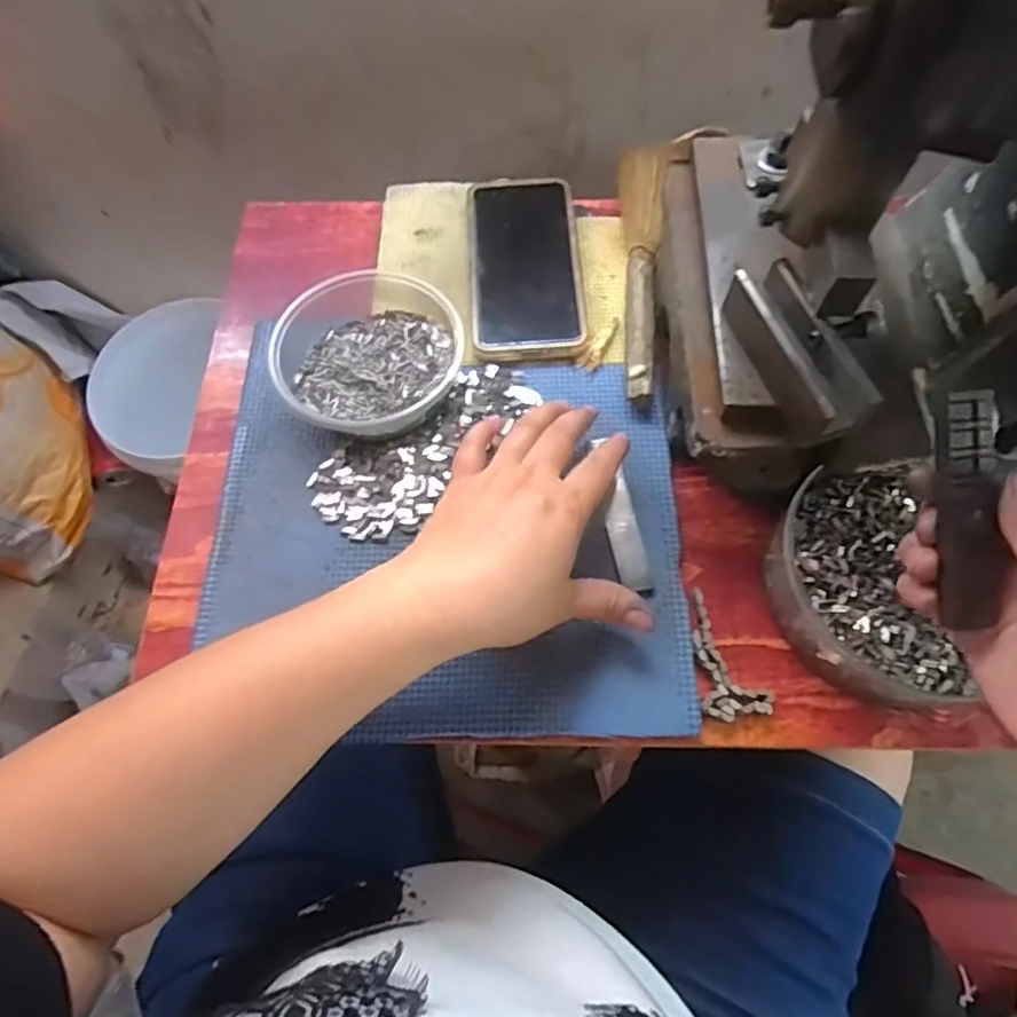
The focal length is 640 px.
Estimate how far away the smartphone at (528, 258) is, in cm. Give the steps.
Edge pixels: (527, 180), (532, 359)
Real size across the line of sight: about 12.5 cm
Apparent size = sqrt((532 - 527)^2 + (359 - 180)^2) = 179 px
Depth = focal length * real size / apparent size = 640 * 12.5 / 179 = 44.7 cm
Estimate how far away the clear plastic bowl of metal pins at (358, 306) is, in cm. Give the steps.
Edge pixels: (267, 354), (463, 354)
Real size across the line of sight: about 12.1 cm
Apparent size = 463 - 267 = 196 px
Depth = focal length * real size / apparent size = 640 * 12.1 / 196 = 39.5 cm
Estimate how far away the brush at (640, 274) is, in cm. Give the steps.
Edge pixels: (646, 146), (629, 399)
Real size across the line of sight: about 17.5 cm
Apparent size = sqrt((646 - 629)^2 + (399 - 146)^2) = 254 px
Depth = focal length * real size / apparent size = 640 * 17.5 / 254 = 44.1 cm
